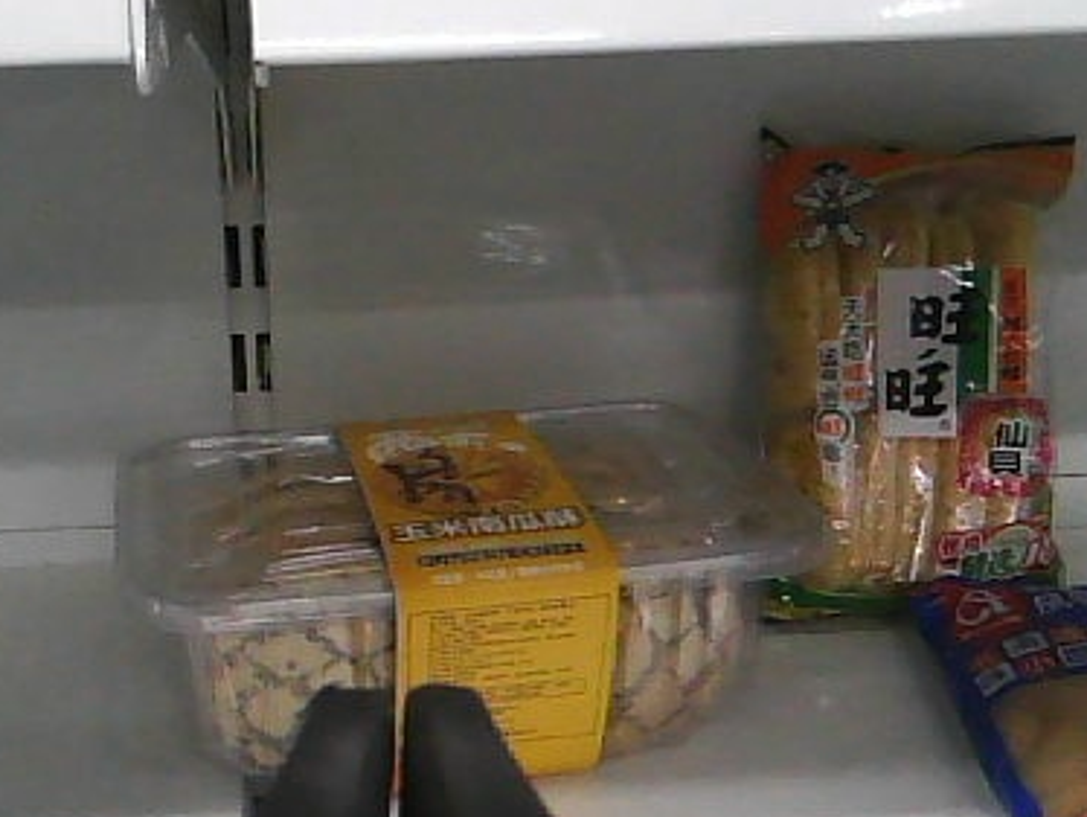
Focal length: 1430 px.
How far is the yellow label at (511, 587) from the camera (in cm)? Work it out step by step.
True size ≈ 7.5 cm
Opposite edges: (395, 613), (616, 564)
Size in pixels = √((616 − 395)² + (613 − 564)²) = 226 px
Distance from the camera = focal length × true size ÷ size in pixels = 1430 × 7.5 ÷ 226 = 47.5 cm
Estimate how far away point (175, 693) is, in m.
0.56
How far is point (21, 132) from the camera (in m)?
0.60
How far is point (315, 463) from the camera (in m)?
0.55
